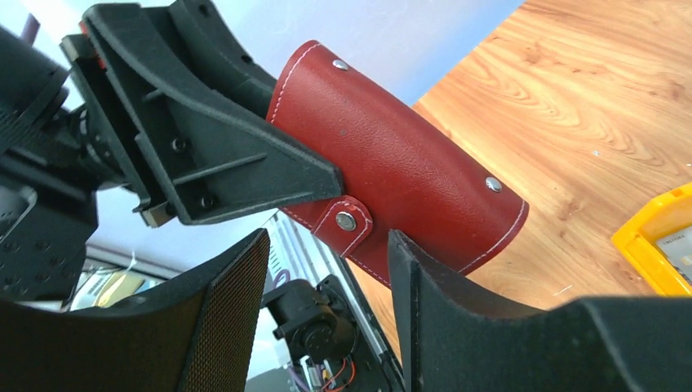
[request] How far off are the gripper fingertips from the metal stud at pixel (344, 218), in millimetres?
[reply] 11 millimetres
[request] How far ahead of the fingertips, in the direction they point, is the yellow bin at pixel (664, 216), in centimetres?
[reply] 11.0 centimetres
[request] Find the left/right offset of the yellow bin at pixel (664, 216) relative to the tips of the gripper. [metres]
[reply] 0.300 metres to the right
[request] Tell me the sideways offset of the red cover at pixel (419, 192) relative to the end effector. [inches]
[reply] 1.3 inches to the right
